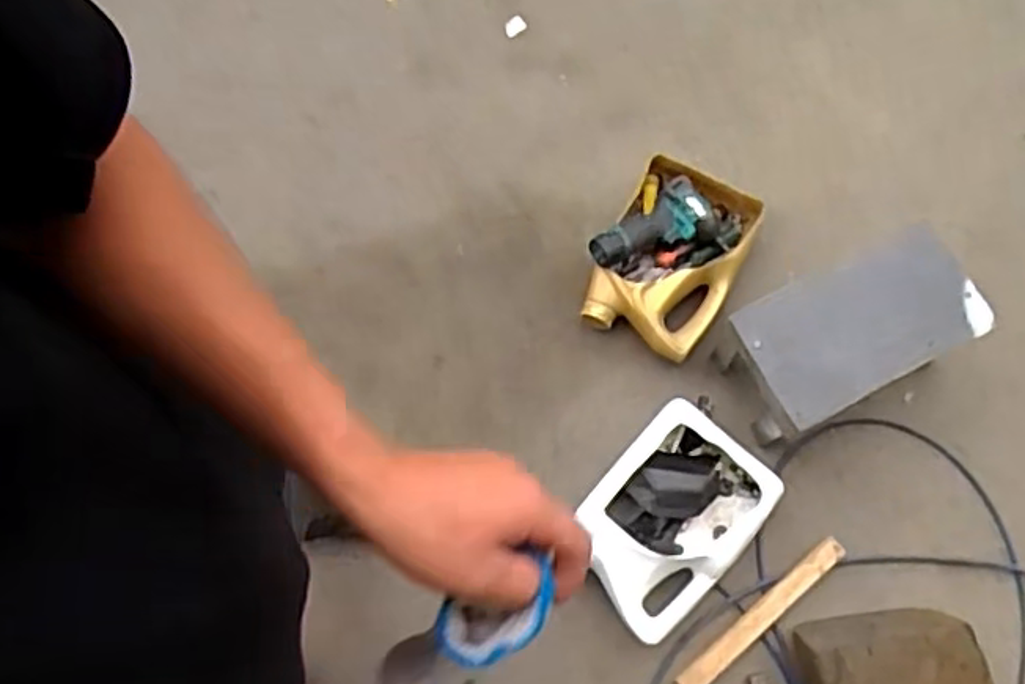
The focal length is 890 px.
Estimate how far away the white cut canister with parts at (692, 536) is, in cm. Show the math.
Endpoints: (752, 453), (615, 612)
Actual size ≈ 30.5 cm
Apparent size = √((752 - 615)² + (612 - 453)²) = 210 px
Depth = focal length · actual size / apparent size = 890 · 30.5 / 210 = 129.3 cm
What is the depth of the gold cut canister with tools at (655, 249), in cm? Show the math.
Endpoints: (680, 163), (599, 330)
Actual size ≈ 29.2 cm
Apparent size = √((680 - 599)² + (330 - 163)²) = 186 px
Depth = focal length · actual size / apparent size = 890 · 29.2 / 186 = 139.7 cm
